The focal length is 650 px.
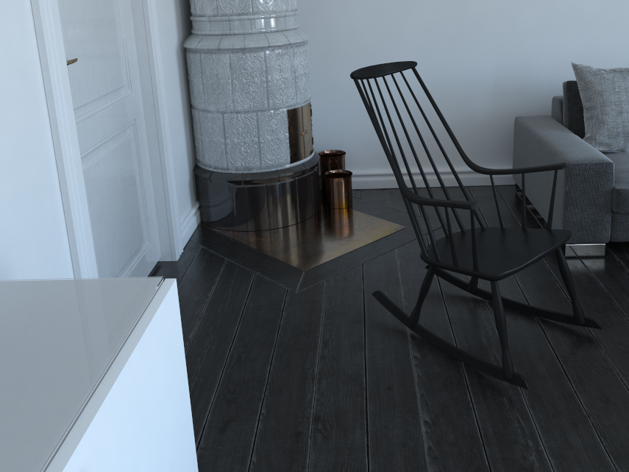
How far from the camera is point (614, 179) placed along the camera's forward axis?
120 inches

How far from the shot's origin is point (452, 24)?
12.6 ft

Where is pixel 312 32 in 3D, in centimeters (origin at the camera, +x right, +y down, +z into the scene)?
(-1, -126, 390)

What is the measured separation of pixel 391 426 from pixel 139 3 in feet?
6.87

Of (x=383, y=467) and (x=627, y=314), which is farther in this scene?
(x=627, y=314)

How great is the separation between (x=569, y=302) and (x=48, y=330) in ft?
28.4

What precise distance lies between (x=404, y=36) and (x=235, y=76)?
3.83 ft

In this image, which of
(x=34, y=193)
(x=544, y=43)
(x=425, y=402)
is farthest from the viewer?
(x=544, y=43)

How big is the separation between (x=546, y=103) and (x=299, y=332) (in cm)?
235

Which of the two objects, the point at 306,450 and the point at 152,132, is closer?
the point at 306,450

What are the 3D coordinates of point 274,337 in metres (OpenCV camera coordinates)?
(-0.16, 0.39, 2.63)

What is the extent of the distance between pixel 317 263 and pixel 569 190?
4.07 feet

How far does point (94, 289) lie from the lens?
10.2 metres

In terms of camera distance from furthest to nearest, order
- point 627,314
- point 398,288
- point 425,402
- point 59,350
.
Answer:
point 59,350 → point 398,288 → point 627,314 → point 425,402

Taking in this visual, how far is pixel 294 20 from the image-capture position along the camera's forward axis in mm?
3492

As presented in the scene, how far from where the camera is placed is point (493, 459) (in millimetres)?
1968

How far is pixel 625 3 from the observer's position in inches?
147

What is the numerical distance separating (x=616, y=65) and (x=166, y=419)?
3.57 m

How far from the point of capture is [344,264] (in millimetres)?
3217

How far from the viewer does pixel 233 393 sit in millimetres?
2318

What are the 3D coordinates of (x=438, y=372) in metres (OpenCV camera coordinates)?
(0.44, 0.47, 2.37)

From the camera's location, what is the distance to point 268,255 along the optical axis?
11.0ft
